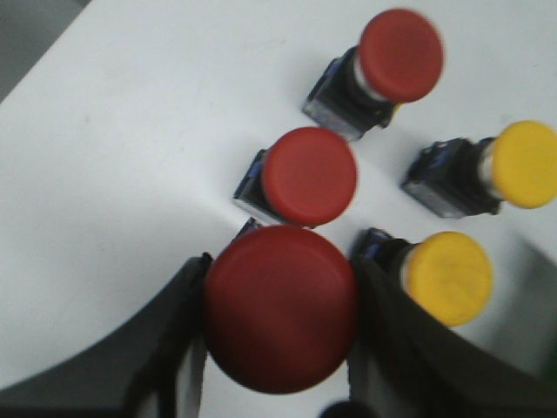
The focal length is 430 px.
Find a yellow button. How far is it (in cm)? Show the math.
Location: (447, 278)
Endpoints: (419, 244), (483, 308)
Apparent size = sqrt((483 - 419)^2 + (308 - 244)^2) = 91 px
Real size ≈ 3.7 cm
Distance from the camera = focal length * real size / apparent size = 430 * 3.7 / 91 = 17.5 cm
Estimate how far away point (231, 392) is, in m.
0.220
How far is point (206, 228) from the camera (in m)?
0.225
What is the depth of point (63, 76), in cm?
21.5
